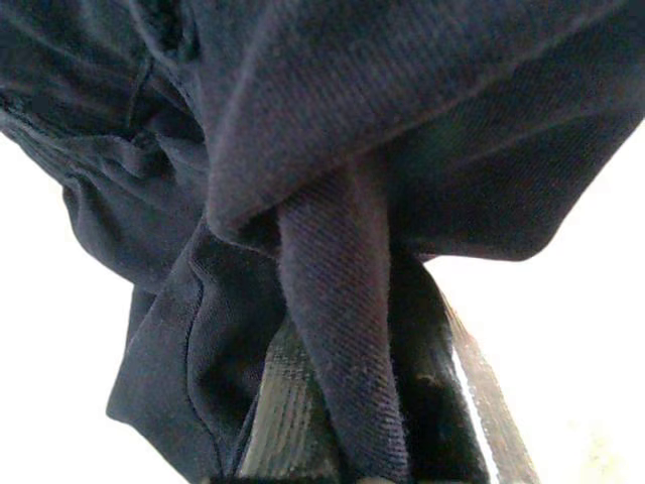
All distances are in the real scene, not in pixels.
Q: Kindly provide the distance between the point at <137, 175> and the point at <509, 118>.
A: 12.1cm
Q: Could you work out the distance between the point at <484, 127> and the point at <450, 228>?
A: 2.4cm
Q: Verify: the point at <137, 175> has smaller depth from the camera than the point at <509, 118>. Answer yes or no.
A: No
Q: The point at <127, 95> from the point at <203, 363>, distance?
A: 8.5cm
